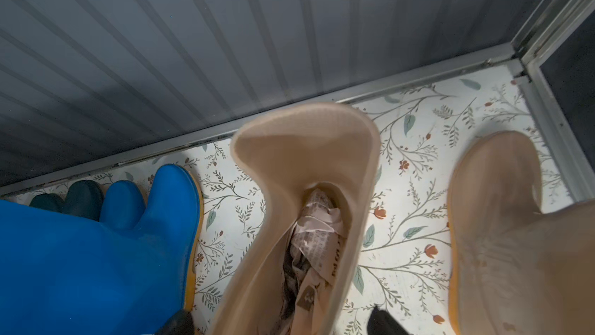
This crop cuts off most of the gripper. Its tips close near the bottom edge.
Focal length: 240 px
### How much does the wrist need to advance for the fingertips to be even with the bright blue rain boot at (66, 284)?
about 9.5 centimetres

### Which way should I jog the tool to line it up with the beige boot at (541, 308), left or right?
right

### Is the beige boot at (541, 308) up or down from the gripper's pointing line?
down

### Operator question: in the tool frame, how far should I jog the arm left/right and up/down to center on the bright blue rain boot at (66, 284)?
left by 20.2 centimetres, then down by 8.4 centimetres

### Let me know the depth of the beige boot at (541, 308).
about 15.8 centimetres

